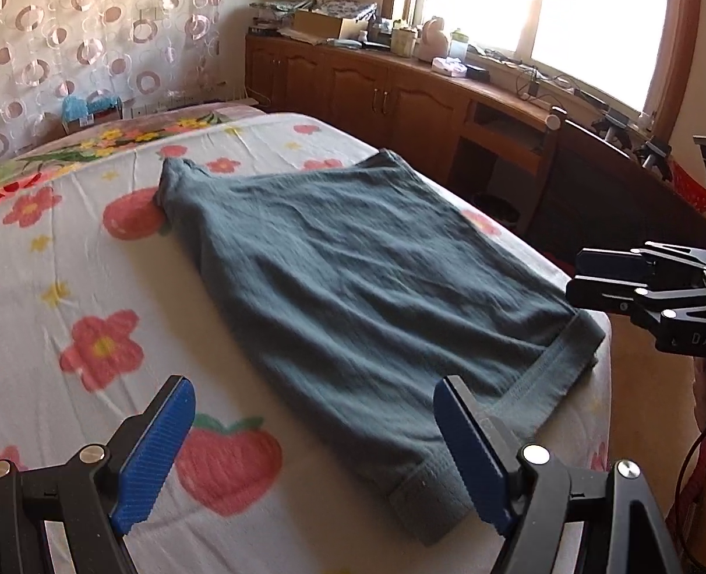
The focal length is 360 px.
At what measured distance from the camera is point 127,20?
1.120m

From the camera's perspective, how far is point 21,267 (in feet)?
0.586

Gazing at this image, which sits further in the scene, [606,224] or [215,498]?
[606,224]

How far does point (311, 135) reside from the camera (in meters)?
0.388

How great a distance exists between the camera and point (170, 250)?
21.9 cm

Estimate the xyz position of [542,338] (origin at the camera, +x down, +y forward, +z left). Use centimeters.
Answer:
(3.2, 20.6, -12.1)

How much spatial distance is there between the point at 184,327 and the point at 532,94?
1473 millimetres

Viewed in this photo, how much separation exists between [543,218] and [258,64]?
1715mm

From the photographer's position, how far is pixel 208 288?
0.197m

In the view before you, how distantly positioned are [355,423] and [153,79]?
6.516 feet

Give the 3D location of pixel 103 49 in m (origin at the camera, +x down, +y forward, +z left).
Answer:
(-1.166, 1.135, 1.156)

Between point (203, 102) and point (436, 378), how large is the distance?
6.753 feet

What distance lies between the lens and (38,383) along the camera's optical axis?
13.1cm

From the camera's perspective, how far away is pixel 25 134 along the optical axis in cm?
107.4

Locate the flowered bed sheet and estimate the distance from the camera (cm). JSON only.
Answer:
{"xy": [48, 306], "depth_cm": 16.5}

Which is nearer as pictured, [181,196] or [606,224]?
[181,196]

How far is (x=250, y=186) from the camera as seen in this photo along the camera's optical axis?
261 millimetres

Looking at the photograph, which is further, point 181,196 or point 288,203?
point 288,203
